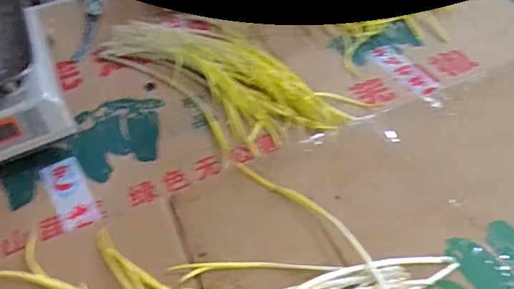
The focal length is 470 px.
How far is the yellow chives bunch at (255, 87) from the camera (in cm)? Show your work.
Opposite edges: (112, 27), (325, 130)
True span ≈ 31.9 cm
Span in pixels = √((325 − 112)² + (130 − 27)²) = 237 px
Depth = focal length × true span / span in pixels = 470 × 31.9 / 237 = 63.3 cm
